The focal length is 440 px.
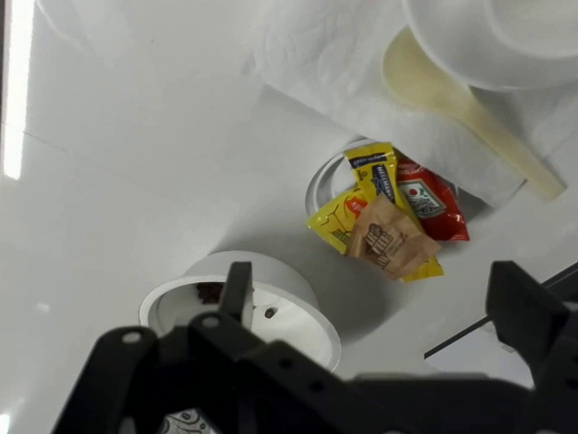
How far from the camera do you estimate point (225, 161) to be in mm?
290

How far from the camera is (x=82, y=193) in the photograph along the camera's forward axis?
0.330 metres

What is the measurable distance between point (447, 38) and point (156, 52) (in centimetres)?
15.3

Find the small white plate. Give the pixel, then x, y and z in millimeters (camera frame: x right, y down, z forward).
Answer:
[322, 183], at (22, -22, 290)

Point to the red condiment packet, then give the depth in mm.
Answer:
(436, 208), 268 mm

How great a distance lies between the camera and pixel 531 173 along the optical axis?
0.259 m

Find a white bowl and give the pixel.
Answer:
(294, 308)

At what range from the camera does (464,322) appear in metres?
0.363

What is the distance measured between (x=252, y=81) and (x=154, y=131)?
0.252ft

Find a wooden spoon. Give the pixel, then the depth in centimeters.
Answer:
[462,108], 23.5 centimeters

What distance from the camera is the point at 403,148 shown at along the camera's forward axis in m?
0.246

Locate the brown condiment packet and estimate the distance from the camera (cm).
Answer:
[391, 239], 27.0 cm

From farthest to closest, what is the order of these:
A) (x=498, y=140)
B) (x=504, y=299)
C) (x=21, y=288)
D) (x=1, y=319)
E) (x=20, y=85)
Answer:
(x=1, y=319) → (x=21, y=288) → (x=20, y=85) → (x=498, y=140) → (x=504, y=299)

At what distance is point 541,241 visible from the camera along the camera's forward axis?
29.5cm

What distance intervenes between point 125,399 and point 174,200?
243 mm

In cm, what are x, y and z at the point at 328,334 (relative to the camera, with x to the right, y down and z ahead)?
(2.8, 8.2, 31.0)

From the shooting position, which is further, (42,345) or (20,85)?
(42,345)

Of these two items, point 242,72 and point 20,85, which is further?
point 20,85

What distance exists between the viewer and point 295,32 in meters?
0.216

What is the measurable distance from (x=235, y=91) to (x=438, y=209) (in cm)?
14.0

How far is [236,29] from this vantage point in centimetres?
23.2

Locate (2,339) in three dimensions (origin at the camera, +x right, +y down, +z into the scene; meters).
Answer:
(-0.331, 0.142, 0.511)
